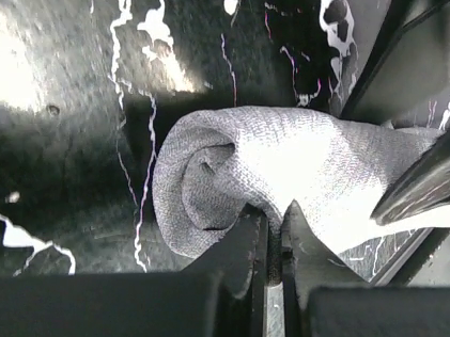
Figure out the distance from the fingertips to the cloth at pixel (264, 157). 0.027 meters
